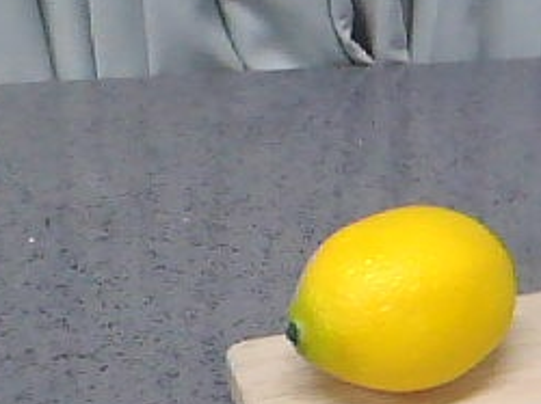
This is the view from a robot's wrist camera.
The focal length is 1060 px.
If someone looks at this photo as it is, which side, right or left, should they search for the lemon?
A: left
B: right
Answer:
B
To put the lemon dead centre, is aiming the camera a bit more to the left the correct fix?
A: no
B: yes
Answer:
A
